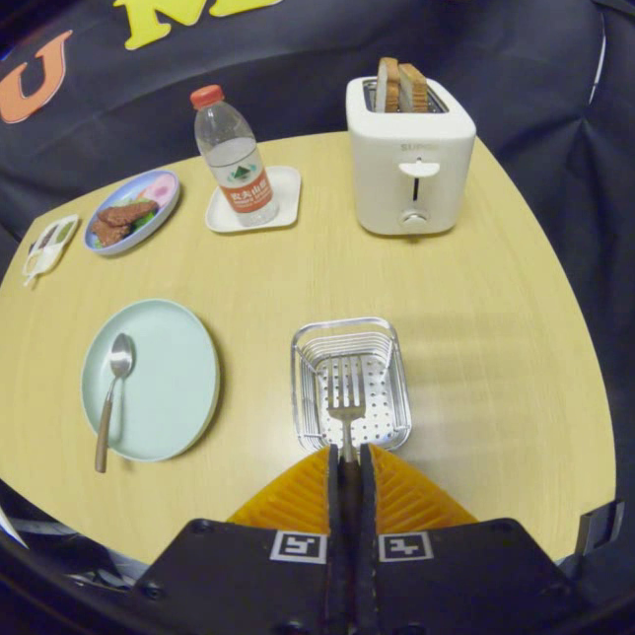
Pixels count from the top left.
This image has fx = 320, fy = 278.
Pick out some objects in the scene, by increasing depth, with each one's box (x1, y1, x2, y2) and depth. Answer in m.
- white toaster: [346, 76, 476, 236], 0.251 m
- bread slice: [398, 63, 428, 112], 0.258 m
- plastic water bottle: [191, 85, 278, 227], 0.260 m
- bread slice: [374, 57, 399, 112], 0.264 m
- light green plate: [81, 299, 220, 461], 0.288 m
- spoon: [95, 333, 134, 473], 0.306 m
- brown meat piece: [91, 219, 130, 247], 0.390 m
- brown meat piece: [99, 201, 157, 227], 0.400 m

